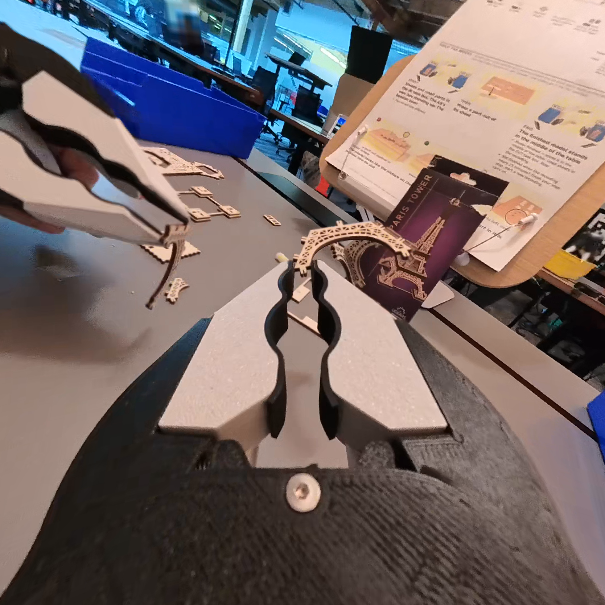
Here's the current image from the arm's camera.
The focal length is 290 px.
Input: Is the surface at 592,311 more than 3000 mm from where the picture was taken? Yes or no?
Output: no
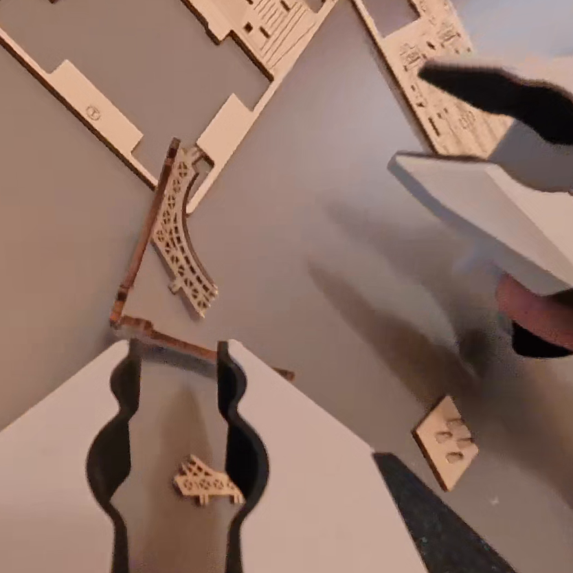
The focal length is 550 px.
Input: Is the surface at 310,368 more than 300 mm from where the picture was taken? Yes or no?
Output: no
